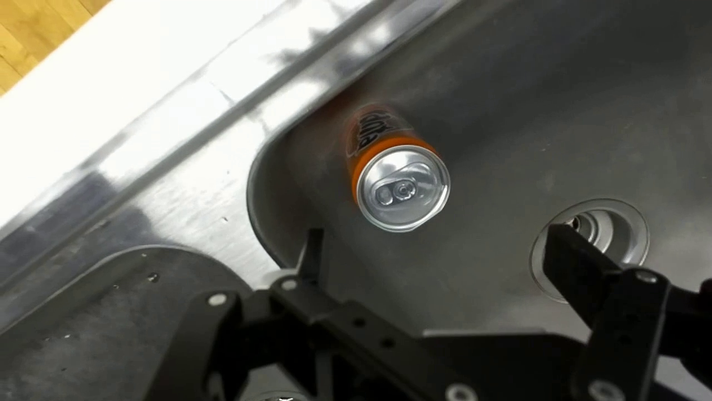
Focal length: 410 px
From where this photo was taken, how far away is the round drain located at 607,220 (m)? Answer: 0.403 meters.
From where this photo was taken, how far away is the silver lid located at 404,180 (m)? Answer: 0.228 meters.
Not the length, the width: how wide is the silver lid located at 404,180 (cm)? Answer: 5.3 centimeters.
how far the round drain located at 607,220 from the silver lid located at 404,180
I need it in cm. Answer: 28.2 centimeters.
